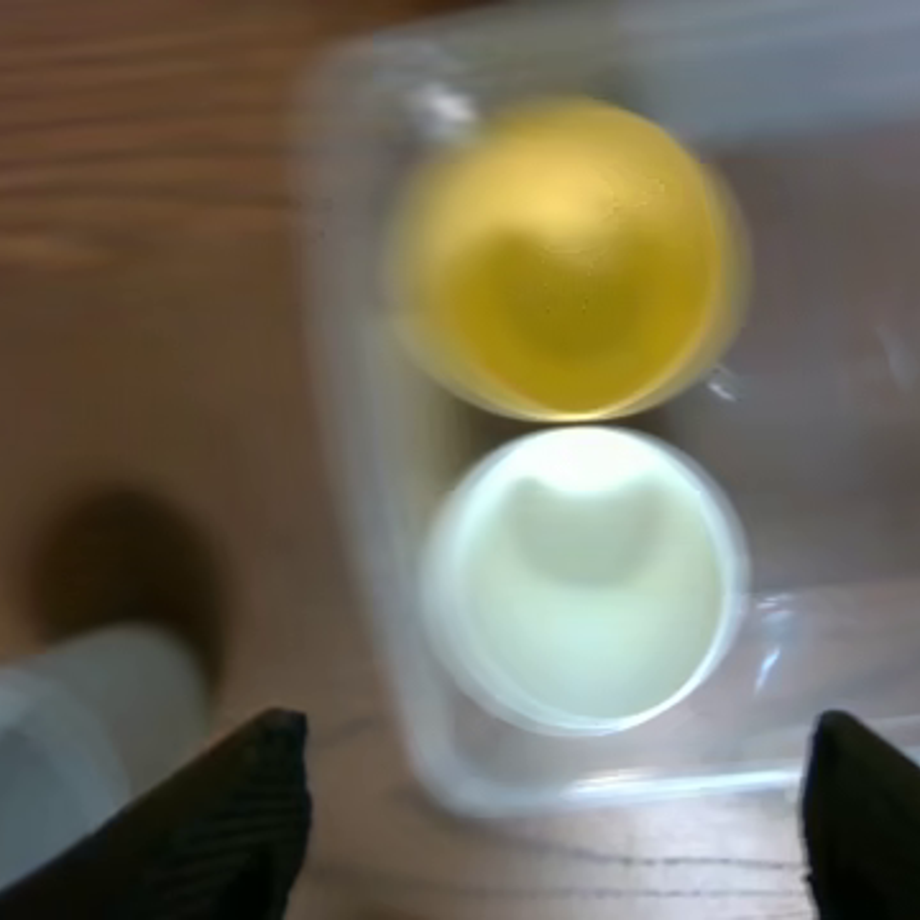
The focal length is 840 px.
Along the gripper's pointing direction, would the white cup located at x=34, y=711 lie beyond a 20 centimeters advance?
no
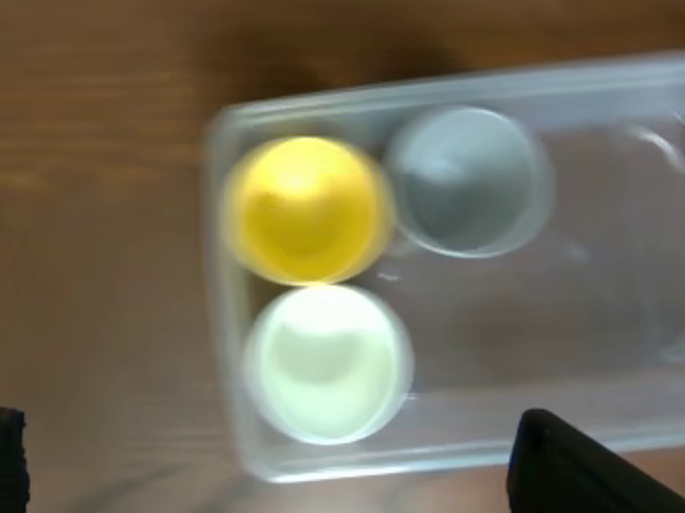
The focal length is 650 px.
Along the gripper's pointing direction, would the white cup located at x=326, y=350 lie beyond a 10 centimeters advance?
yes
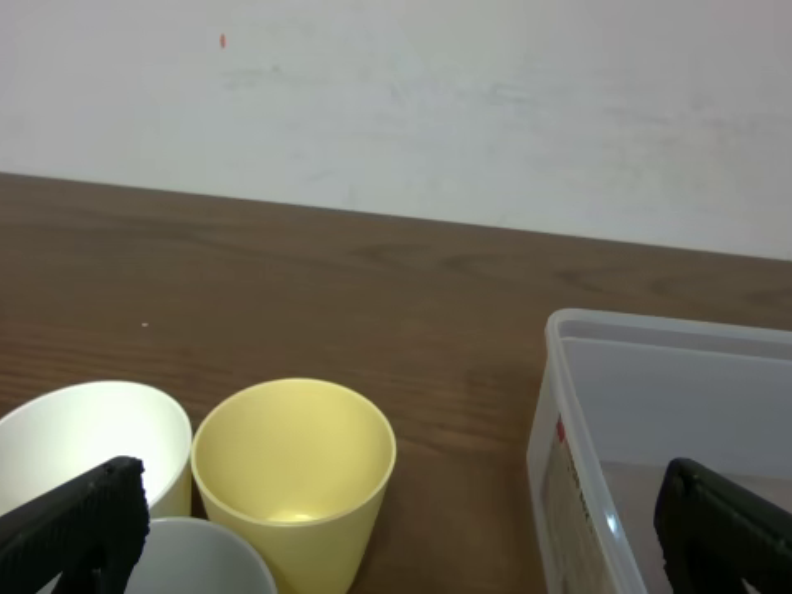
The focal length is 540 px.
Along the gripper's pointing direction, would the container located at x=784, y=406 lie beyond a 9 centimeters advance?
yes
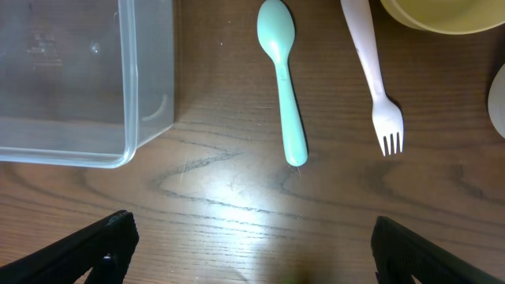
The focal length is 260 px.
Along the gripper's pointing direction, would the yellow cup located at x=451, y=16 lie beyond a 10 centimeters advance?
yes
